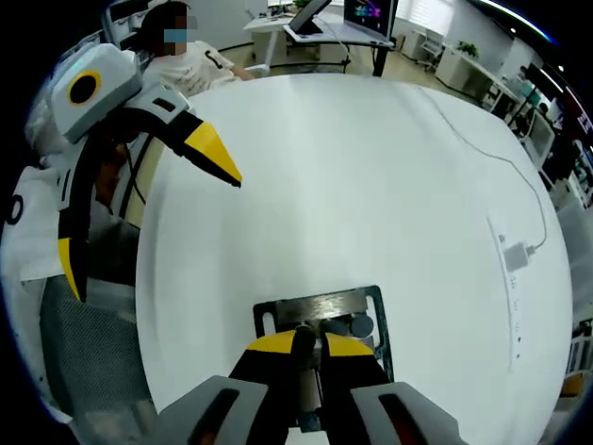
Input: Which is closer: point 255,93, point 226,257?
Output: Point 226,257.
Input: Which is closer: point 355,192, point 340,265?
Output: Point 340,265.
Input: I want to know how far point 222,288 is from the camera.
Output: Approx. 20.7 cm.
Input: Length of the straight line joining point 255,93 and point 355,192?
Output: Approx. 32.3 cm.
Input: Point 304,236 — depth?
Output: Approx. 23.0 cm.
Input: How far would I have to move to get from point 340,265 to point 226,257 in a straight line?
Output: Approx. 13.1 cm.
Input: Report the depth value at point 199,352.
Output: Approx. 17.5 cm.
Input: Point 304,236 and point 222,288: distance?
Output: Approx. 11.2 cm.
